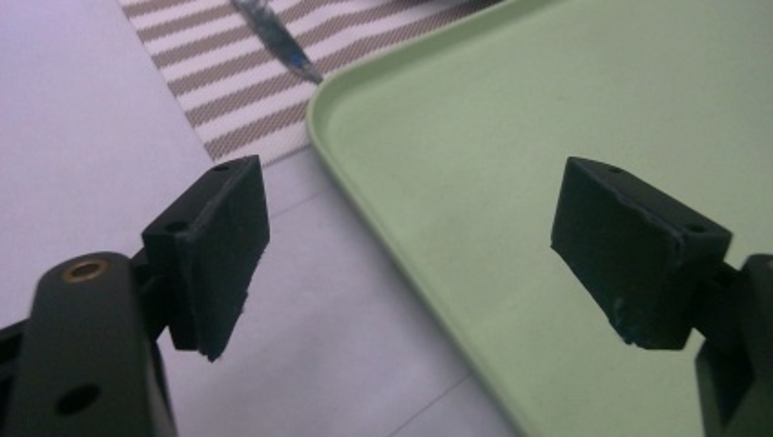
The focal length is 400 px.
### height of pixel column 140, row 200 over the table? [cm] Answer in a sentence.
Its height is 0.0 cm.

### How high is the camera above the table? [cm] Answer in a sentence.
The camera is at 14.8 cm.

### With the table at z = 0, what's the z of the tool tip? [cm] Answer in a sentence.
I'd estimate 5.5 cm.

